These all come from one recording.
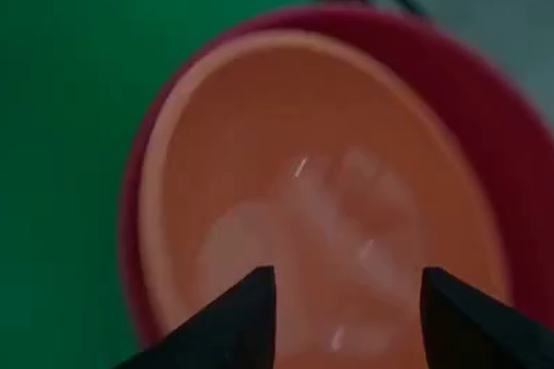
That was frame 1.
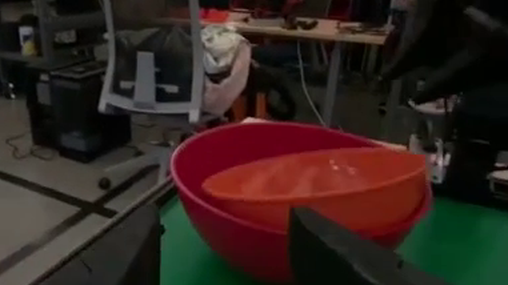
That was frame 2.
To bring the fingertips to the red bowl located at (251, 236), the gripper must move 3.5 cm to the right, 12.7 cm down and 21.0 cm forward.
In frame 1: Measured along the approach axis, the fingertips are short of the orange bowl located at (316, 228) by 15.3 cm.
